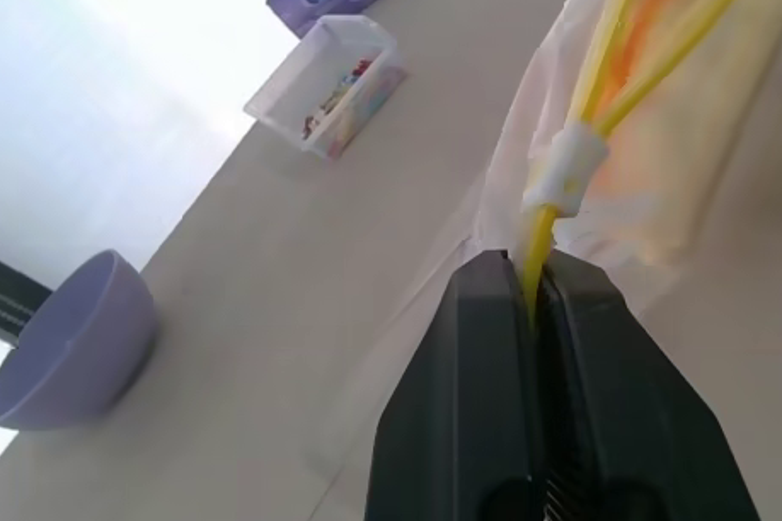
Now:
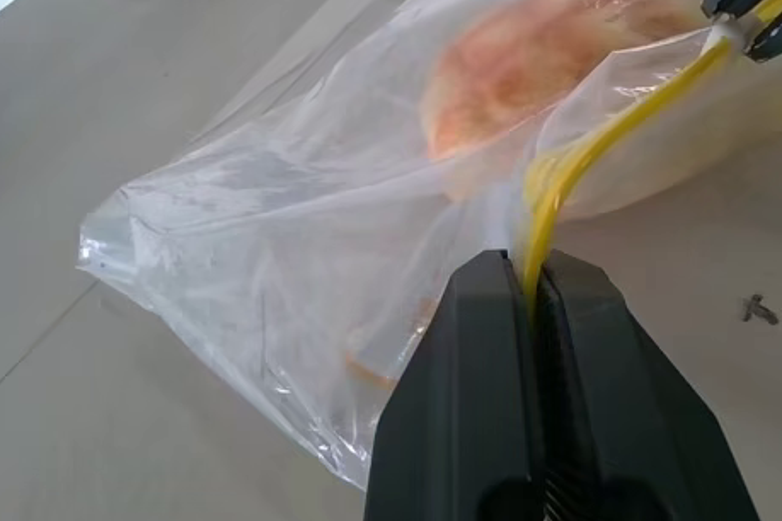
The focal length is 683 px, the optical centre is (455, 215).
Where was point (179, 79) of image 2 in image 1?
[360, 260]
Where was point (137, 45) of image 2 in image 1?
[314, 227]
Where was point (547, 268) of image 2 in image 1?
on the gripper
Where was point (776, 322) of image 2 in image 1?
out of view
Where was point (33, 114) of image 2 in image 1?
[238, 308]
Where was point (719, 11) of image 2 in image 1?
moved
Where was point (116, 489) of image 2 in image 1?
out of view
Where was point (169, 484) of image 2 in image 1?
out of view
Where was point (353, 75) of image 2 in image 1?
hidden
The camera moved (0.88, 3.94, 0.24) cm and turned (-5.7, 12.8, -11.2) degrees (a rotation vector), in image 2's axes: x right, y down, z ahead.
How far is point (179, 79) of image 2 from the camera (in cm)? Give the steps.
Match in image 1: (360, 260)
Lens distortion: small
With the camera's turn undone = (360, 260) rotated by (5.7, -12.8, 11.2) degrees = (197, 157)
Disparity in y = 157 - 79 = 78 px
Pixels from centre = 157 - 215 = -58 px
Depth = (focal length * move down - pixels from centre * move ahead) / disparity = (683 * 3.94 - (-58) * 0.24) / 78 = (2691.02 - (-13.92)) / 78 = 2704.94 / 78 = 34.7 cm
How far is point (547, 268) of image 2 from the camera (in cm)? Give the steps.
Match in image 1: it moves with the camera, so can't triangulate
Estimated depth: about 8.5 cm
